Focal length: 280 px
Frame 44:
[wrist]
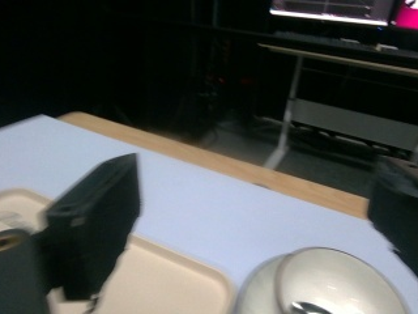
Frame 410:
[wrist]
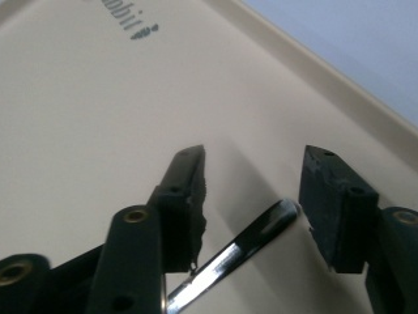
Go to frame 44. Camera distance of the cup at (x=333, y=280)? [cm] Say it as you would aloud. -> twenty-eight centimetres
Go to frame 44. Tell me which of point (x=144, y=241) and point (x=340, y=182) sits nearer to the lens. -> point (x=144, y=241)
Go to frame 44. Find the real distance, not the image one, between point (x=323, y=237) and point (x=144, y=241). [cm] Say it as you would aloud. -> twenty-six centimetres
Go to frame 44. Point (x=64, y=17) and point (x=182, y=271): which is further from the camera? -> point (x=64, y=17)
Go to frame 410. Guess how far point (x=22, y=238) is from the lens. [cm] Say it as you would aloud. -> fifteen centimetres
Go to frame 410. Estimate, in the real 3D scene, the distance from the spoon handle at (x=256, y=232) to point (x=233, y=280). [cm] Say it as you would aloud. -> two centimetres
